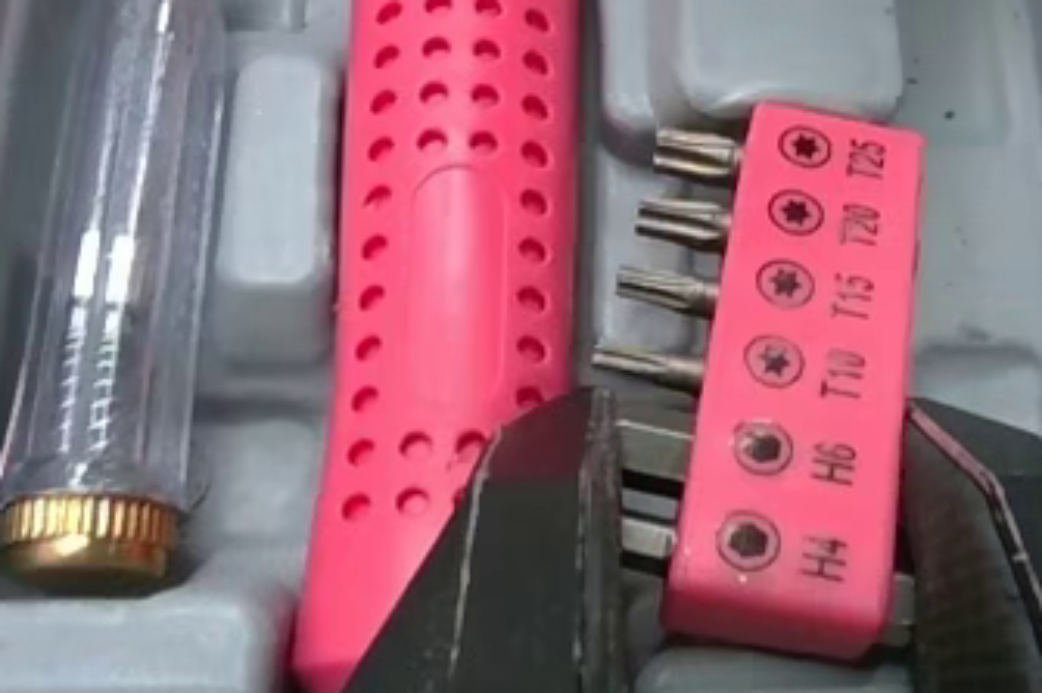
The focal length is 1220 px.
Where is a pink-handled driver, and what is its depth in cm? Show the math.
Position in the image: (458, 178)
Edges: (340, 194), (572, 215)
Span in the image = √((572 − 340)² + (215 − 194)²) = 233 px
Physical span ≈ 2.0 cm
Distance from the camera = focal length × physical span / span in the image = 1220 × 2.0 / 233 = 10.5 cm
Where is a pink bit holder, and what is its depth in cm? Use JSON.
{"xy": [782, 380], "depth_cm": 9.4}
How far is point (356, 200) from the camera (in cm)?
10.4
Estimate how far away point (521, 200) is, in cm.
10.4
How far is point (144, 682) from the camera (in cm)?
8.7
